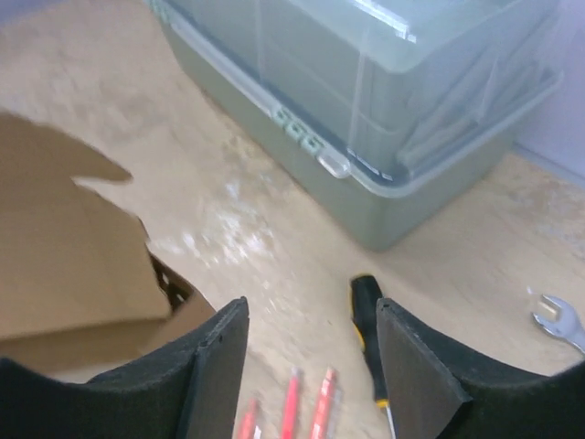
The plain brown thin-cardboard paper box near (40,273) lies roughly 18.1 cm from the fingertips.
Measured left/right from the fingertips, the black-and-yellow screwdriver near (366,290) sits 4.0 cm right.
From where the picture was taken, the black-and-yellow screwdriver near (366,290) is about 31.6 cm away.
